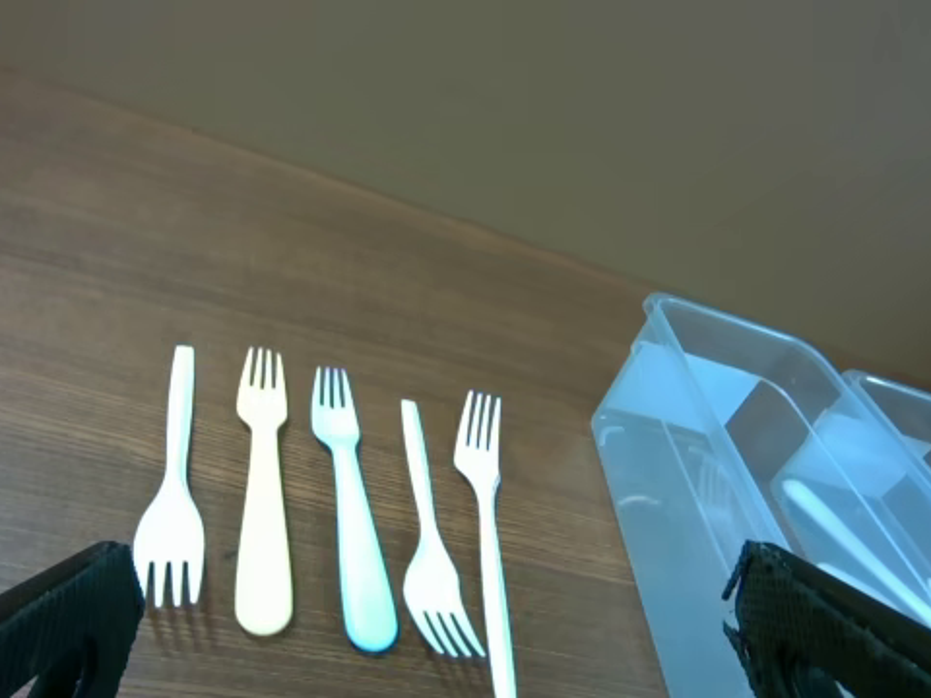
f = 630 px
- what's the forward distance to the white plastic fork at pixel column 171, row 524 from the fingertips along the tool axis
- around 13.0 centimeters
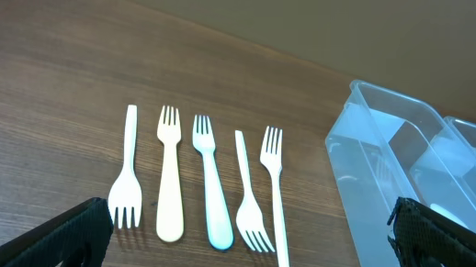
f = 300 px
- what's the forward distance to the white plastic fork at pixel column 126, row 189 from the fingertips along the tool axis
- around 13.0 centimeters
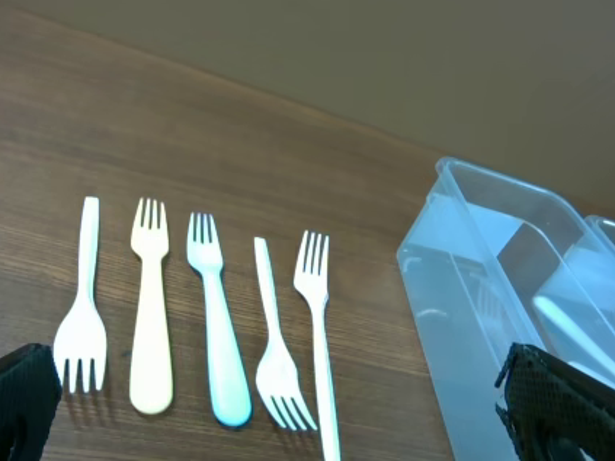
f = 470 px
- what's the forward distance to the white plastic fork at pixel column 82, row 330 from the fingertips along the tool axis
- around 13.0 centimeters
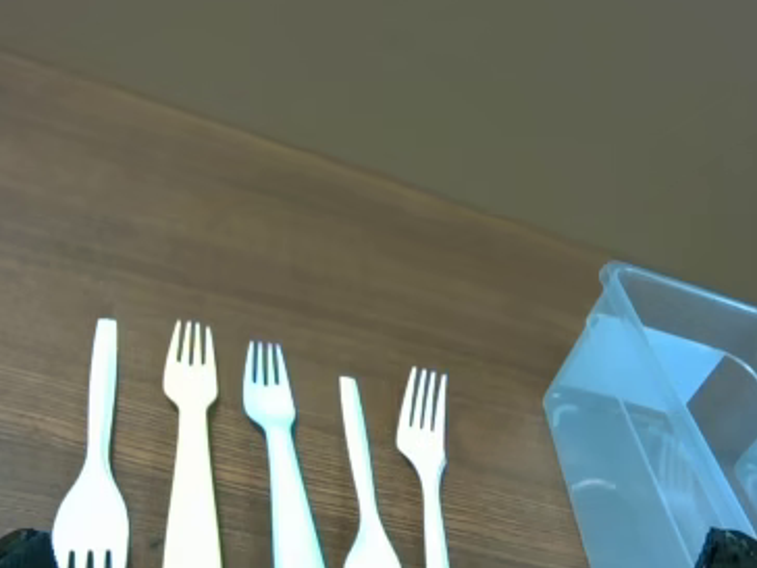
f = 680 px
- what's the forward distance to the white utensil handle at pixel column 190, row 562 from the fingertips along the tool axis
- around 12.0 centimeters
